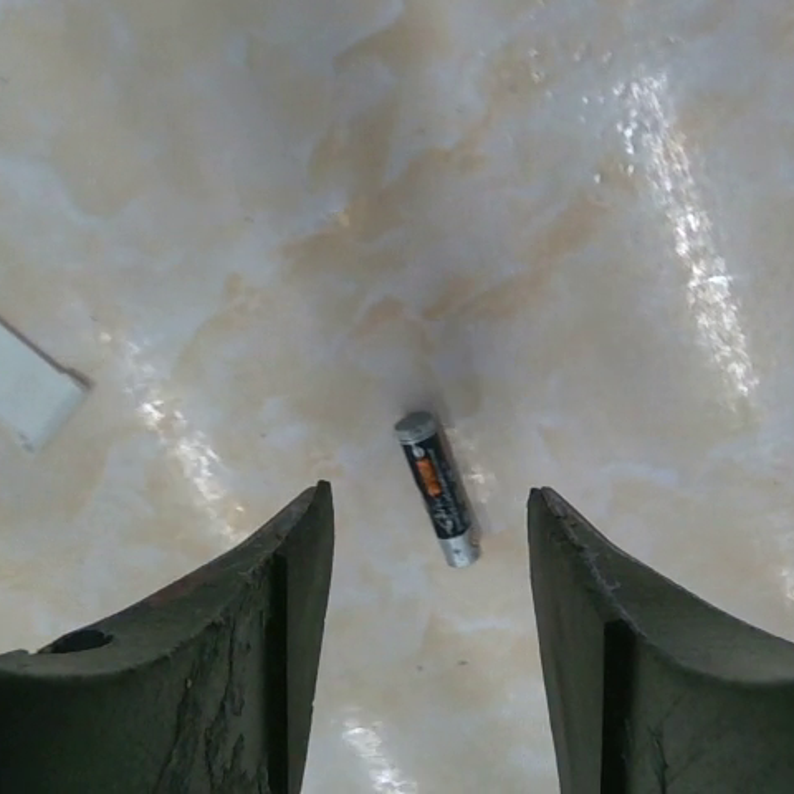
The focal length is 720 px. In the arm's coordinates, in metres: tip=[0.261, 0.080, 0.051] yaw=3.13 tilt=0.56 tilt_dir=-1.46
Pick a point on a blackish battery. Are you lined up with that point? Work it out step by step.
Blackish battery: at (416, 429)
Where the gripper would land: (441, 443)
Error right in the picture ≈ -0.006 m
Error up in the picture ≈ 0.004 m
Picture right, in the arm's axes = (cos(yaw), sin(yaw)) = (cos(3.13), sin(3.13)) = (-1.000, 0.012)
Picture up, in the arm's axes = (-sin(yaw), cos(yaw)) = (-0.012, -1.000)
Move = error right · picture right + error up · picture up = -0.006 · (-1.000, 0.012) + 0.004 · (-0.012, -1.000) = (0.006, -0.004) m
New position = tip + move = (0.261, 0.080) + (0.006, -0.004) = (0.267, 0.076) m
Length of the move = √(0.006² + (-0.004)²) = 0.007 m
Lined up (within 0.02 m)? 0.007 < 0.02, so yes
